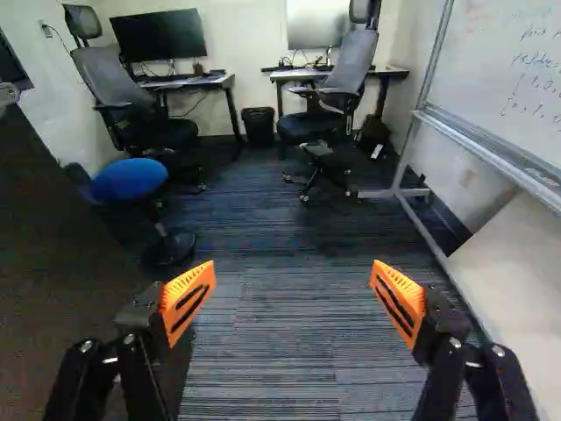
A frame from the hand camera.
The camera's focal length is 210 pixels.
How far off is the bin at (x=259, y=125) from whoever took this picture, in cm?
241.0
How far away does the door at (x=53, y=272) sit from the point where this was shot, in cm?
41.1
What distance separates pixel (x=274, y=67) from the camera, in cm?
219.4
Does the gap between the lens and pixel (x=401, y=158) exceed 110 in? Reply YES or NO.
NO
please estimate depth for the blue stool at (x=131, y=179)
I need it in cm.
93.3
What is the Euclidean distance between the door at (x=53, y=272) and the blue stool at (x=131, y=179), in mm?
639
